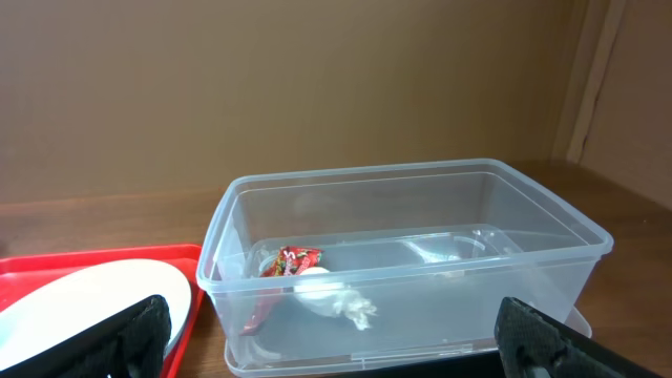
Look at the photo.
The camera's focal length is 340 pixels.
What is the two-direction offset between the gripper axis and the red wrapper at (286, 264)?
54 mm to the left, then 166 mm down
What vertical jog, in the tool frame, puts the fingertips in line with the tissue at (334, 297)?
100 mm down
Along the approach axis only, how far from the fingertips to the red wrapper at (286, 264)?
241 mm
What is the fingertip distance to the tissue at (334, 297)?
153 mm
